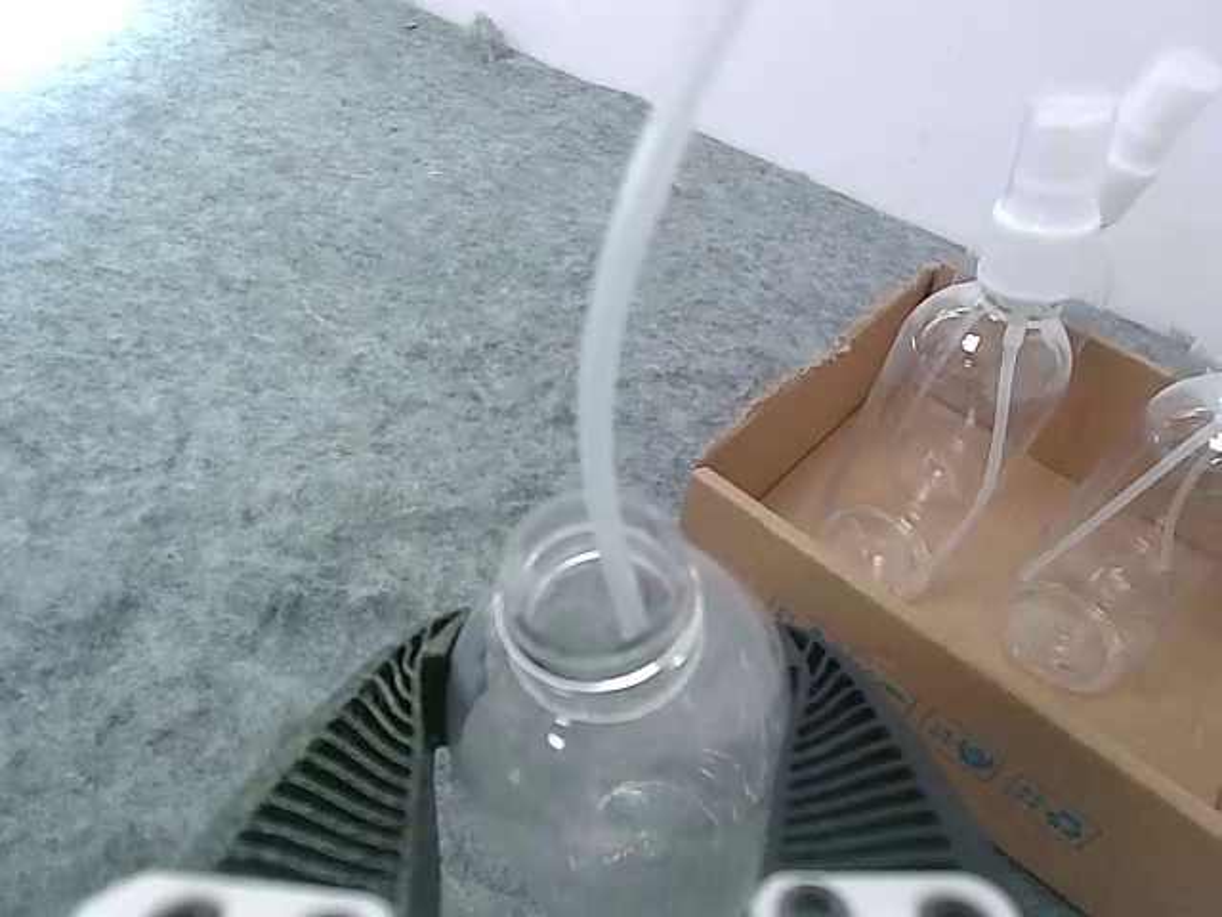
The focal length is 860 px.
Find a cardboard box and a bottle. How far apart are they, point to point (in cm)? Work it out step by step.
Cardboard box: at (1093, 788), depth ~ 18.6 cm
Bottle: at (617, 753), depth ~ 11.3 cm
Difference across the image ~ 10.7 cm
Depth difference = 18.6 - 11.3 = 7.3 cm
Total distance = sqrt(difference across the image**2 + depth difference**2) = sqrt(10.7**2 + 7.3**2) = 13.0 cm
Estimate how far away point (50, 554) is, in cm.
23.7
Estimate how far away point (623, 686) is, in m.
0.112
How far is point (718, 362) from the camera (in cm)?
34.2
